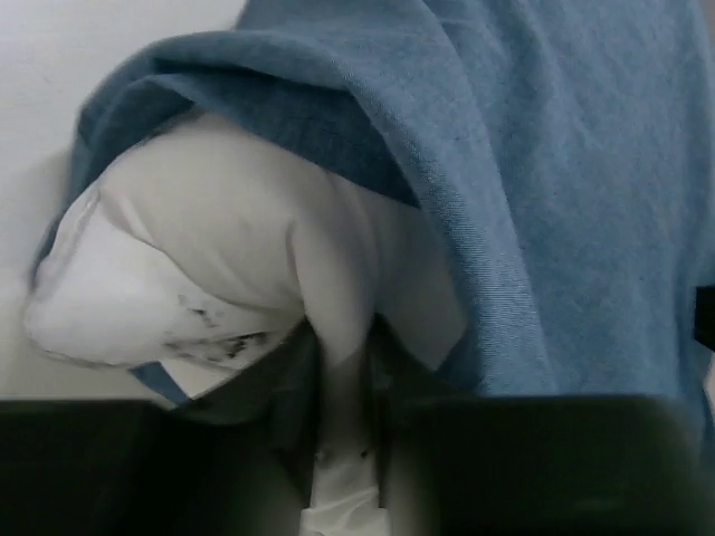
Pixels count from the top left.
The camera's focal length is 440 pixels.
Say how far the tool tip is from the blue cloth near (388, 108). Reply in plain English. About 7.8 cm from the blue cloth near (388, 108).
